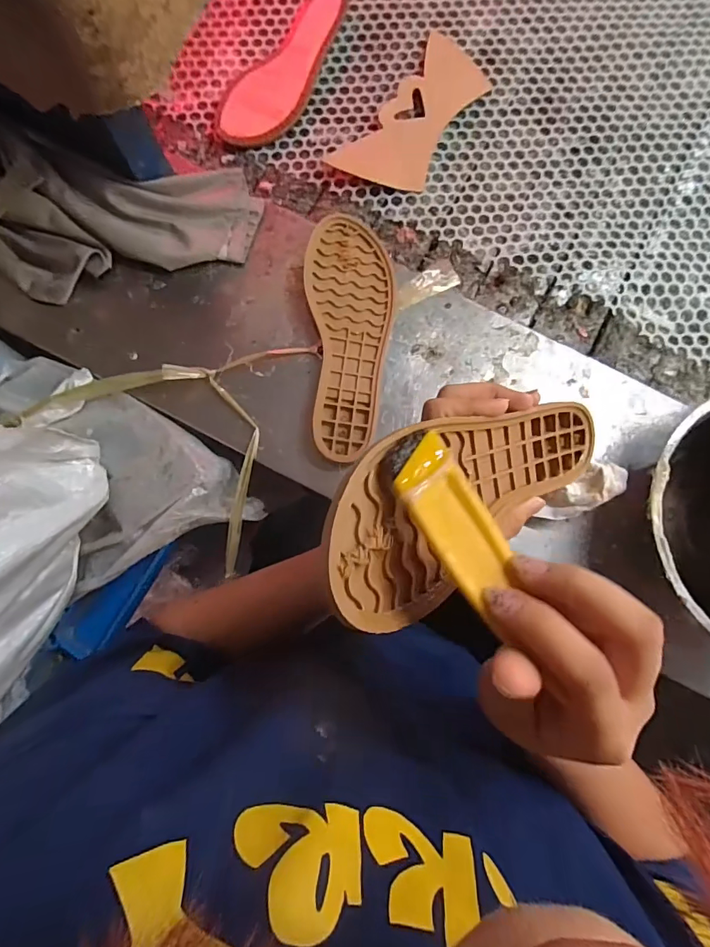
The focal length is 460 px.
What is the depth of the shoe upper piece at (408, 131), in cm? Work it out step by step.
Edge pixels: (465, 53), (358, 178)
Real size ≈ 17.7 cm
Size in the image = √((465 − 358)² + (178 − 53)²) = 165 px
Distance = focal length × real size ÷ size in the image = 460 × 17.7 ÷ 165 = 49.3 cm
